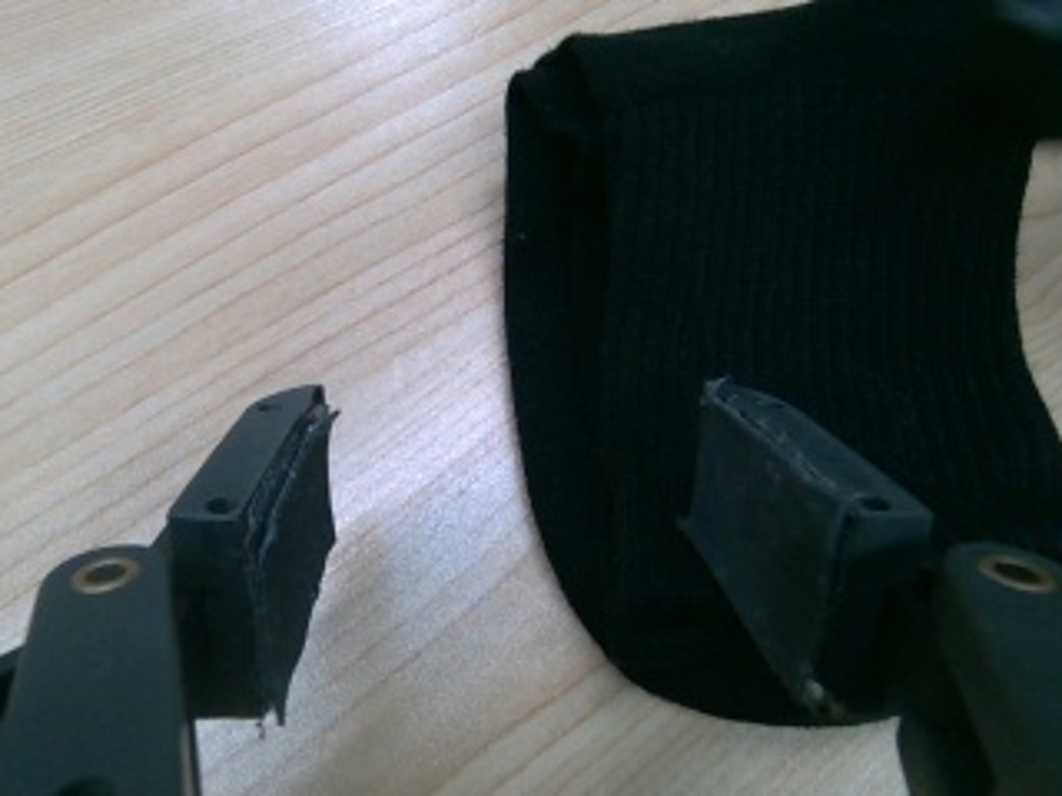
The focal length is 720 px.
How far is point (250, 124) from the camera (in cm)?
17.2
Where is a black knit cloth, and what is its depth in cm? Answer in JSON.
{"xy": [768, 160], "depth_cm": 12.7}
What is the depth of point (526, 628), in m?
0.123
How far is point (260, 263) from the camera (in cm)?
15.5
